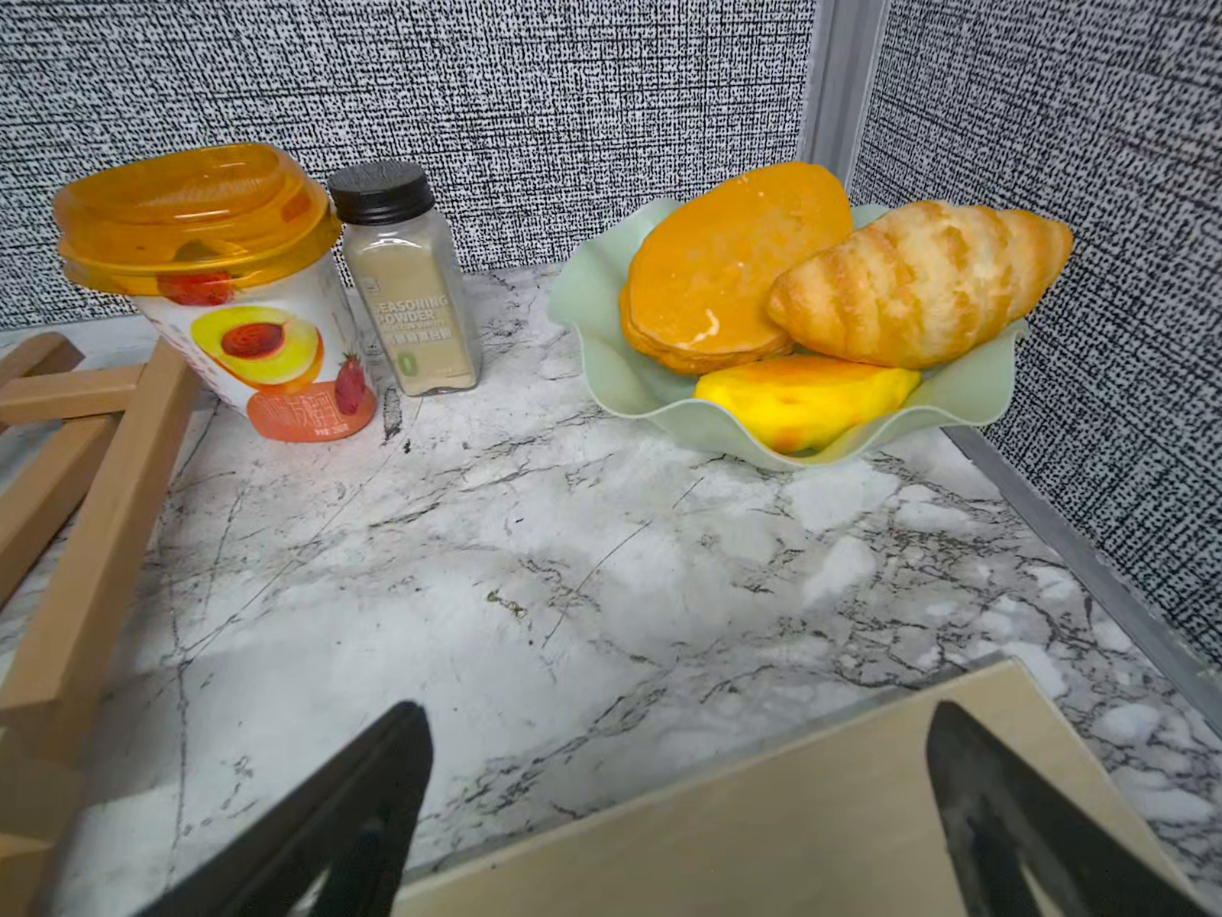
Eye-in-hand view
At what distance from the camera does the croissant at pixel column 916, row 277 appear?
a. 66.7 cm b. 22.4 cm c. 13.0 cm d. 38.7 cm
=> b. 22.4 cm
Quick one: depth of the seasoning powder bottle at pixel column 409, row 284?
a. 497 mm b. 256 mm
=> b. 256 mm
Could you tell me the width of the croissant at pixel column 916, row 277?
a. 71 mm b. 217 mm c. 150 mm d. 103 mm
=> a. 71 mm
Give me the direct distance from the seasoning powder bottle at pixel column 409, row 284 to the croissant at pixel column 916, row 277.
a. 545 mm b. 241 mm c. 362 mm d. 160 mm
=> b. 241 mm
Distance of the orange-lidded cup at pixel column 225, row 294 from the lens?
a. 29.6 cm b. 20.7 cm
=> b. 20.7 cm
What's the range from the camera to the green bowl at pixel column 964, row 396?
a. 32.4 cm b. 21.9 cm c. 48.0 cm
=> b. 21.9 cm
